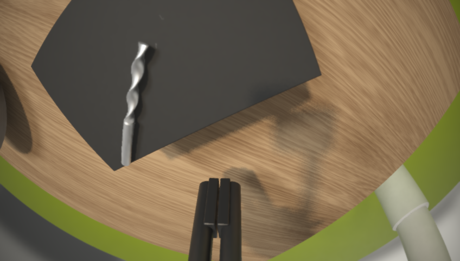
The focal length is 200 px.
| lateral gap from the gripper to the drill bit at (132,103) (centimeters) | left by 3 |
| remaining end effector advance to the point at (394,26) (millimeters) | 41 |
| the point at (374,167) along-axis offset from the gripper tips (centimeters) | 4 |
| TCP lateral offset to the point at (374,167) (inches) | right by 7 |
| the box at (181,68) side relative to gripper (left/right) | left |
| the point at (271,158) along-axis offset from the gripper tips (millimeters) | 38 |
